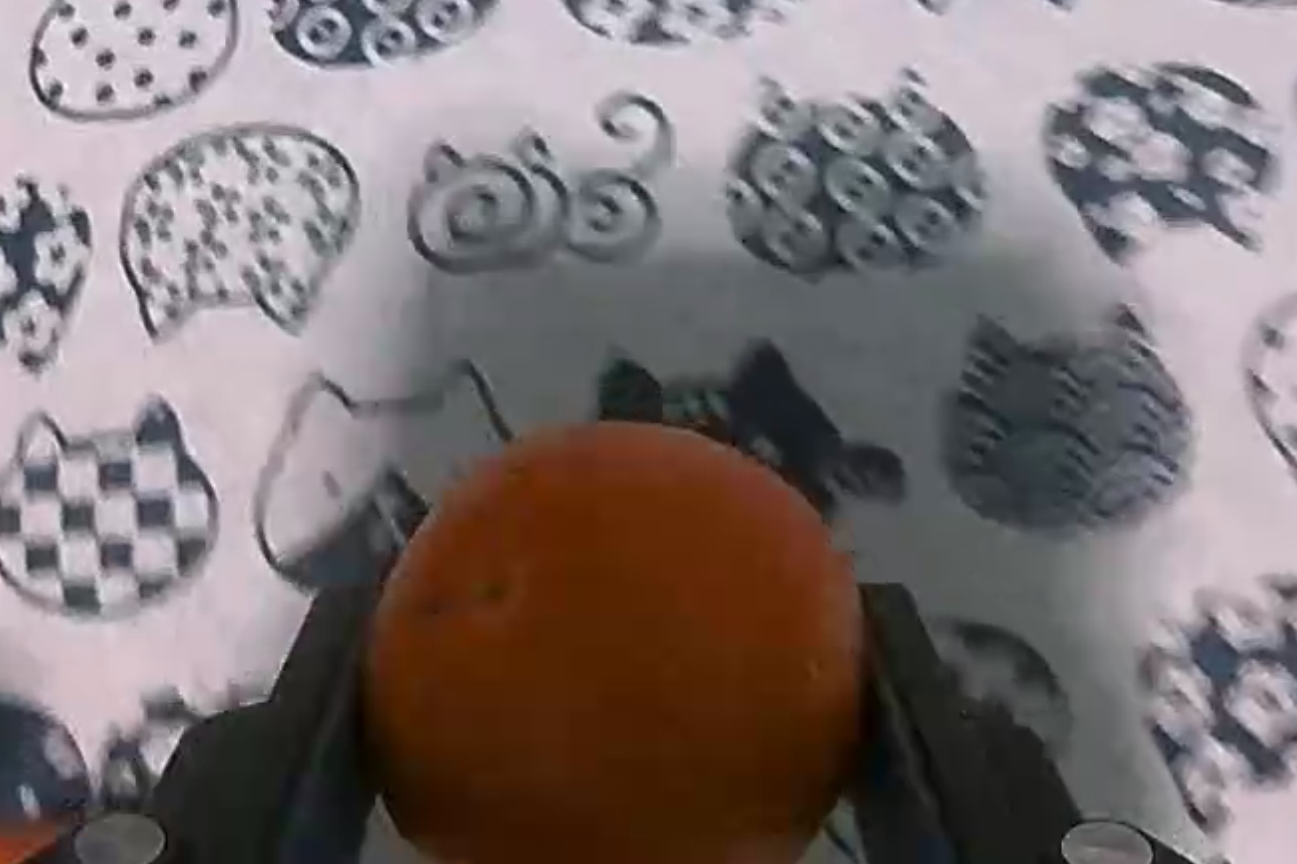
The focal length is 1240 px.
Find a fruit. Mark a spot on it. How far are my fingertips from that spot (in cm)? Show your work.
Where the fingertips would meet: pixel (620, 649), depth ≈ 12.9 cm
Fruit: pixel (613, 661), depth ≈ 8.8 cm
Forward = object depth − fingertip depth = 8.8 − 12.9 = -4.1 cm
Right of the fingertips ≈ -0.1 cm
Down from the fingertips ≈ -1.1 cm
Distance = √(forward² + right² + down²) = √((-4.1)² + (-0.1)² + (-1.1)²) = 4.2 cm
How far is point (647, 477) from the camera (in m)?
0.098
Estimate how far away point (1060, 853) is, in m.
0.073
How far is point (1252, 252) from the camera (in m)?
0.180
